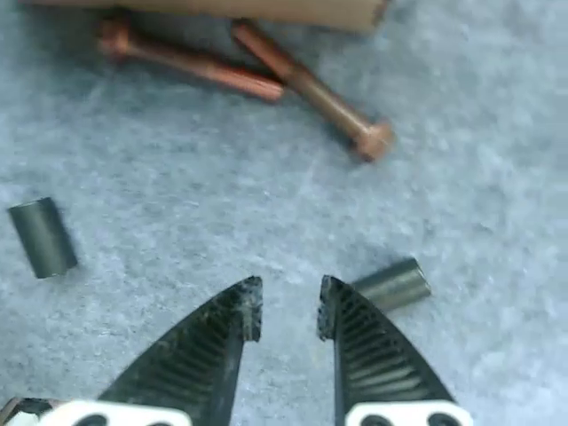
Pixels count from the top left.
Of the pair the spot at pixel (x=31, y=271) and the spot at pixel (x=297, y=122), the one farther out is the spot at pixel (x=31, y=271).
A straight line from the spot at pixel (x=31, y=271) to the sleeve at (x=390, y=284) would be 17.2cm long.
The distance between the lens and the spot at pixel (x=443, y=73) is 15.5cm.
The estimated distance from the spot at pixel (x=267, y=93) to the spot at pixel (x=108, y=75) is 7.0cm.
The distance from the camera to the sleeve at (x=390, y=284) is 16.3cm.
